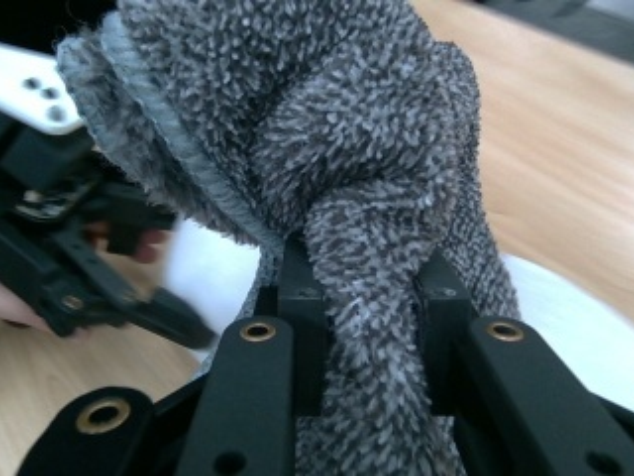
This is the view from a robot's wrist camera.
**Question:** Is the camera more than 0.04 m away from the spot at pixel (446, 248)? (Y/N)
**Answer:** Y.

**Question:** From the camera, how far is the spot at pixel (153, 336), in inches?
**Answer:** Somewhere near 11.0 in.

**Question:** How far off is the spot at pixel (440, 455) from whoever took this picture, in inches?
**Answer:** I'd estimate 2.8 in.

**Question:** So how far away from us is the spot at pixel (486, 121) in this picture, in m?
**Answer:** The camera is 0.336 m from the spot at pixel (486, 121).

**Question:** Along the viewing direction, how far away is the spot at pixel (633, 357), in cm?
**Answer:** Its depth is about 23.6 cm.

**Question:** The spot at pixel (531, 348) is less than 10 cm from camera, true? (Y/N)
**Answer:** Y.

